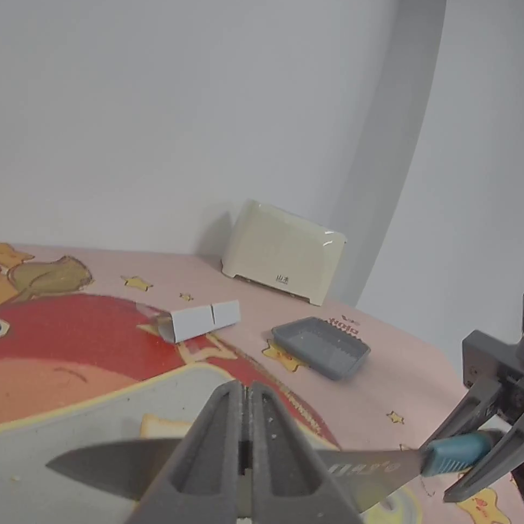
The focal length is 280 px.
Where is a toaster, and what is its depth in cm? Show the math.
Position in the image: (281, 251)
Opposite edges: (232, 233), (334, 273)
Apparent size = √((334 − 232)² + (273 − 233)²) = 110 px
Real size ≈ 23.4 cm
Distance = focal length × real size / apparent size = 280 × 23.4 / 110 = 59.6 cm
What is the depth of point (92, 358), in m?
0.19
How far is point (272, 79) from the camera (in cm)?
62.6
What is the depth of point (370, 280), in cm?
133.5
